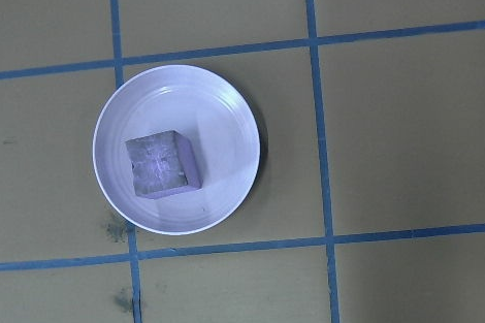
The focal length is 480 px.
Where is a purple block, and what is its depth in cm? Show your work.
Pixel: (164, 167)
Opposite edges: (133, 171), (194, 157)
Apparent size = √((194 − 133)² + (171 − 157)²) = 63 px
Physical size ≈ 7.3 cm
Depth = focal length × physical size / apparent size = 480 × 7.3 / 63 = 55.6 cm
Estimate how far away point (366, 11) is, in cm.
56.8
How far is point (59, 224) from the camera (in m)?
0.593
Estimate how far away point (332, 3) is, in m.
0.571
